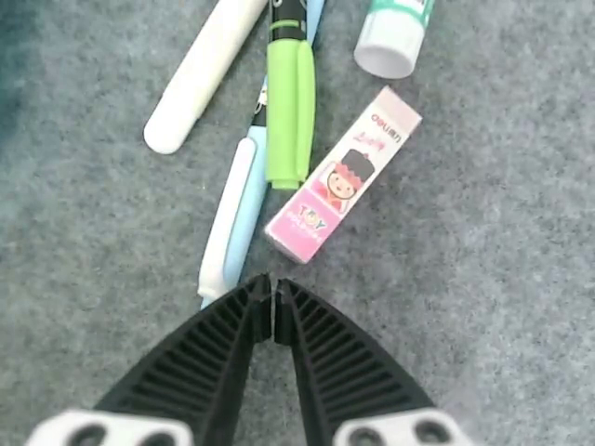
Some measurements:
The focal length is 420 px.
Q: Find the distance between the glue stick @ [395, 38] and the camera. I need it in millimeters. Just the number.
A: 126
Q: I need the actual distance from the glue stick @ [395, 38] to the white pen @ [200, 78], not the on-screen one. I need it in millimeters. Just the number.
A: 59
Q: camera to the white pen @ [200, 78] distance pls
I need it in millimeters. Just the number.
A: 124
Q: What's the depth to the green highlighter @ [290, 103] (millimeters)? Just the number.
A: 115
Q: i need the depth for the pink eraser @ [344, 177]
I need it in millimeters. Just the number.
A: 124
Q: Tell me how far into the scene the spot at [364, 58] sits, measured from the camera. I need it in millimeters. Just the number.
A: 135
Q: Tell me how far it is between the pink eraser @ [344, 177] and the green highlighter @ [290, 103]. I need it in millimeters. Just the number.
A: 26
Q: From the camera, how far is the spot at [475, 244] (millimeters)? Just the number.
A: 151
